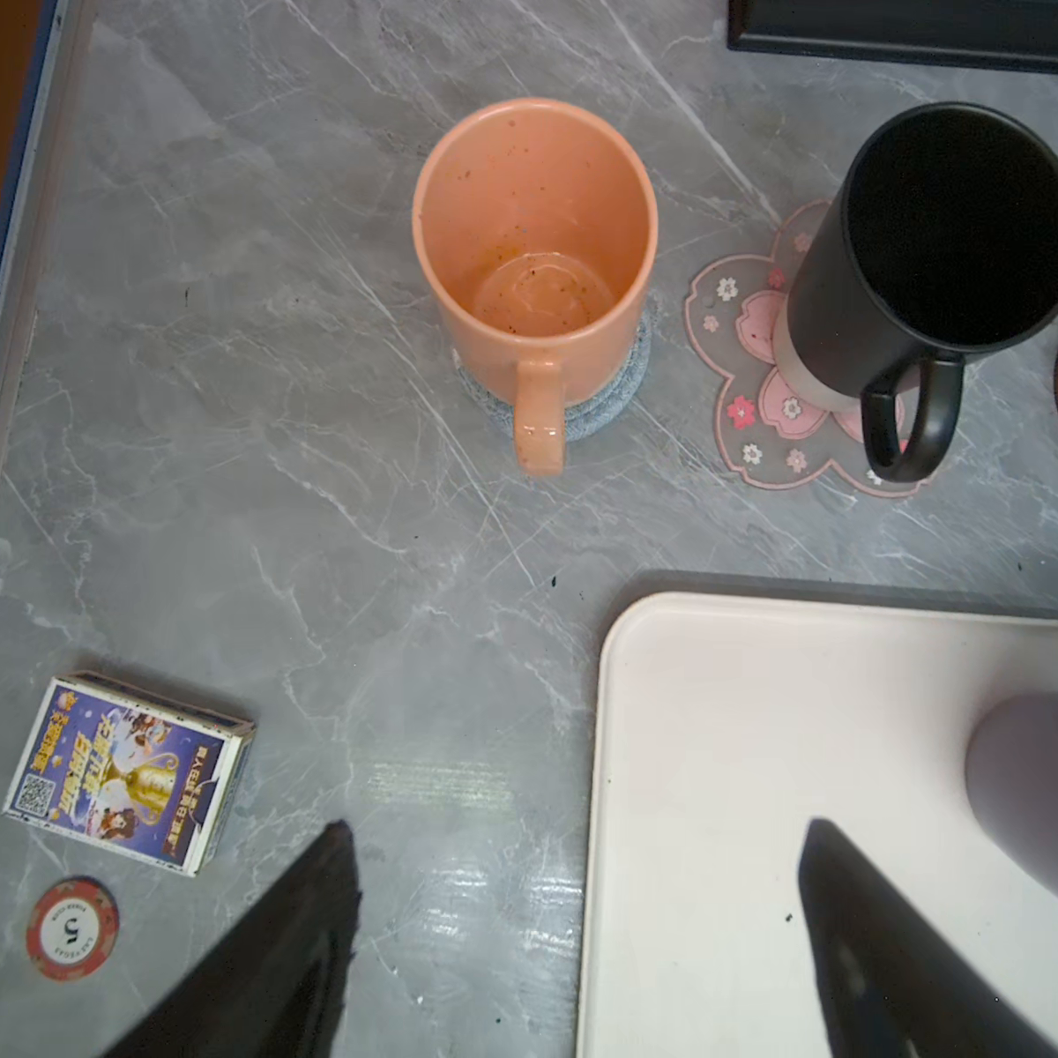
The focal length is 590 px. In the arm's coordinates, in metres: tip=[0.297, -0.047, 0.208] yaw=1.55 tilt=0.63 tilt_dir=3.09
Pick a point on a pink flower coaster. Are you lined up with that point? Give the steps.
Pink flower coaster: pixel (786, 438)
Where the gripper would land if it went straight down: (564, 704)
Error right in the picture ≈ 0.114 m
Error up in the picture ≈ 0.124 m
Picture right, in the arm's axes = (cos(yaw), sin(yaw)) = (cos(1.55), sin(1.55)) = (0.021, 1.000)
Picture up, in the arm's axes = (-sin(yaw), cos(yaw)) = (-1.000, 0.021)
Move = error right · picture right + error up · picture up = 0.114 · (0.021, 1.000) + 0.124 · (-1.000, 0.021) = (-0.122, 0.117) m
Target = tip + move = (0.297, -0.047) + (-0.122, 0.117) = (0.175, 0.070) m
Length of the move = √((-0.122)² + 0.117²) = 0.169 m
Lined up (within 0.02 m)? 0.169 ≥ 0.02, so no
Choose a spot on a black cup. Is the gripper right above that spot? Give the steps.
Black cup: pixel (944, 258)
Where the gripper would land if it went straight down: (564, 704)
Error right in the picture ≈ 0.170 m
Error up in the picture ≈ 0.186 m
Picture right, in the arm's axes = (cos(yaw), sin(yaw)) = (cos(1.55), sin(1.55)) = (0.021, 1.000)
Picture up, in the arm's axes = (-sin(yaw), cos(yaw)) = (-1.000, 0.021)
Move = error right · picture right + error up · picture up = 0.170 · (0.021, 1.000) + 0.186 · (-1.000, 0.021) = (-0.182, 0.174) m
Target = tip + move = (0.297, -0.047) + (-0.182, 0.174) = (0.115, 0.127) m
Length of the move = √((-0.182)² + 0.174²) = 0.252 m
Lined up (within 0.02 m)? 0.252 ≥ 0.02, so no
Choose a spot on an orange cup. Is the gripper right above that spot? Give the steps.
Orange cup: pixel (532, 200)
Where the gripper would land if it went straight down: (564, 704)
Error right in the picture ≈ -0.014 m
Error up in the picture ≈ 0.211 m
Picture right, in the arm's axes = (cos(yaw), sin(yaw)) = (cos(1.55), sin(1.55)) = (0.021, 1.000)
Picture up, in the arm's axes = (-sin(yaw), cos(yaw)) = (-1.000, 0.021)
Move = error right · picture right + error up · picture up = -0.014 · (0.021, 1.000) + 0.211 · (-1.000, 0.021) = (-0.211, -0.010) m
Target = tip + move = (0.297, -0.047) + (-0.211, -0.010) = (0.086, -0.057) m
Length of the move = √((-0.211)² + (-0.010)²) = 0.211 m
Lined up (within 0.02 m)? 0.211 ≥ 0.02, so no
